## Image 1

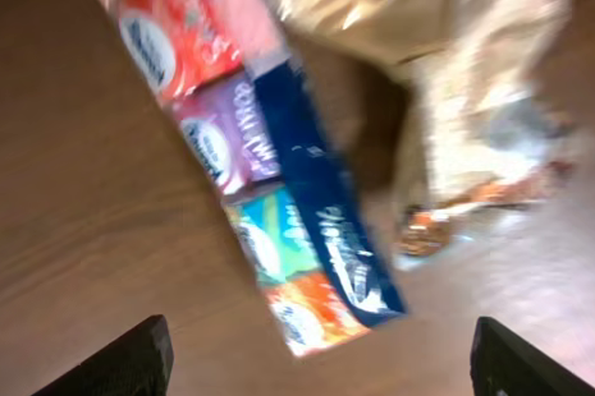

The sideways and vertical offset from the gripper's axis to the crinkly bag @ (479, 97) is three inches right and one inch up.
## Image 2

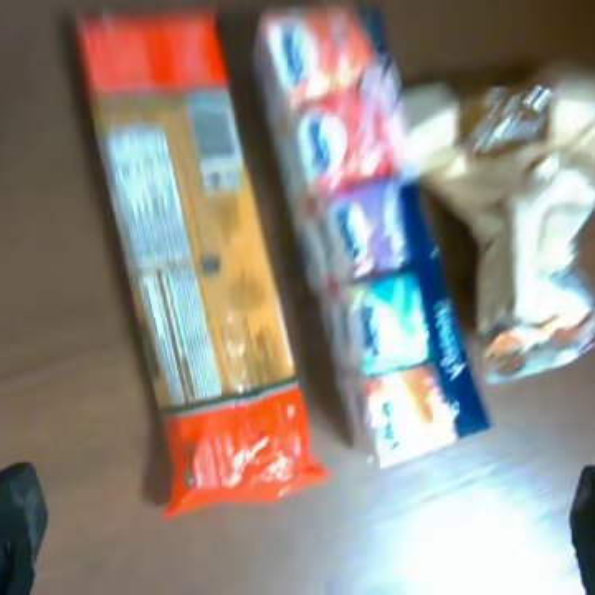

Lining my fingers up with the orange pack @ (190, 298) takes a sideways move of three inches left.
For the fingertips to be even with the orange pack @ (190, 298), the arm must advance eight inches.
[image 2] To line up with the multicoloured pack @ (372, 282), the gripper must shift right.
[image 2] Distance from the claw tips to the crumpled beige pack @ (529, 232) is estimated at twelve inches.
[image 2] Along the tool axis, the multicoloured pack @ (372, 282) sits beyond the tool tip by eight inches.
